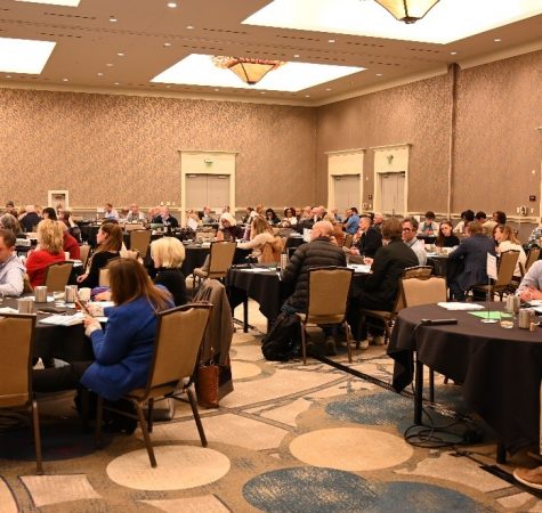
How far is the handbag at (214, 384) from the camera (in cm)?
567.6
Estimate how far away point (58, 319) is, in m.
4.84
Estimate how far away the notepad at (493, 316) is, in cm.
521.1
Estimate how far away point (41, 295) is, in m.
5.61
